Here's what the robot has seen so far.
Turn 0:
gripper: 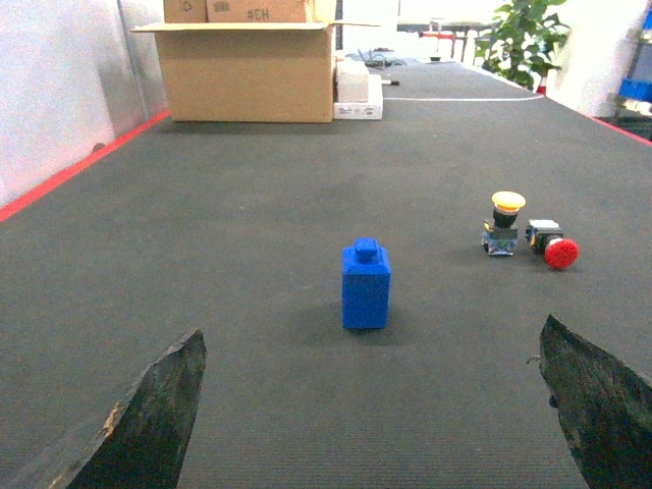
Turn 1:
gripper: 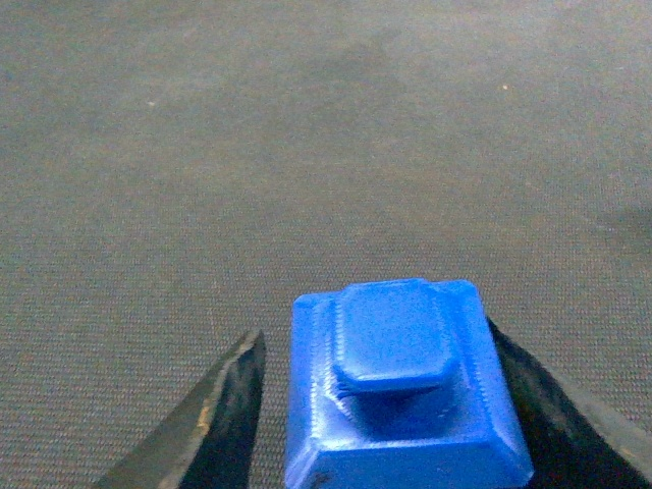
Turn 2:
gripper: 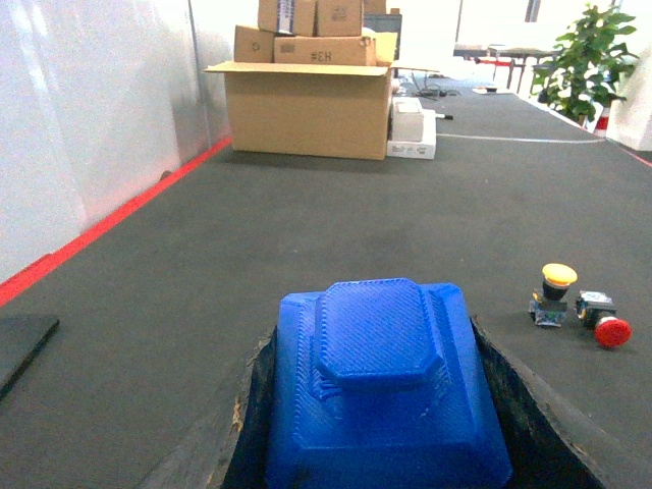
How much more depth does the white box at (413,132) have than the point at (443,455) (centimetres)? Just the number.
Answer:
111.6
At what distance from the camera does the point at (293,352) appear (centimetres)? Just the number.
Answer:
8.3
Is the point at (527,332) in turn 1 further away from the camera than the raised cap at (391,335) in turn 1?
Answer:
Yes.
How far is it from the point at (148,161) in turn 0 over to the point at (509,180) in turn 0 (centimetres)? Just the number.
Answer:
74.7
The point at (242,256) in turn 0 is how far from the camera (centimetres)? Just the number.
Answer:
54.8
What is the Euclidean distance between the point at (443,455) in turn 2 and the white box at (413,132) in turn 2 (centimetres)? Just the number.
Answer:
119.8
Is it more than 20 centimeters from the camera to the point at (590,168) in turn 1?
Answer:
Yes.
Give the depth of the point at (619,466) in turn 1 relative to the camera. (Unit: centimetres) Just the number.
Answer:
6.2
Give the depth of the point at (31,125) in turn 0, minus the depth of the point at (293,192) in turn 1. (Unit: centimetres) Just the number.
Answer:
54.1
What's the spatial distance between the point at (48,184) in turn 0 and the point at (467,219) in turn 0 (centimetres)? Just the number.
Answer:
79.2
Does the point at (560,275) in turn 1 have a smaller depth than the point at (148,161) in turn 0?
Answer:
Yes.
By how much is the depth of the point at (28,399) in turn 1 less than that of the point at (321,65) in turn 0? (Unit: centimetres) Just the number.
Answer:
90.3
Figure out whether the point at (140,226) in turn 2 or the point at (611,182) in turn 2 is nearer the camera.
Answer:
point at (140,226) in turn 2
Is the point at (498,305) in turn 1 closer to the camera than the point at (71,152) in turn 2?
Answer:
Yes.
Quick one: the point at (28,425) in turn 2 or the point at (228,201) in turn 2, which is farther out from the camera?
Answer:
point at (228,201) in turn 2
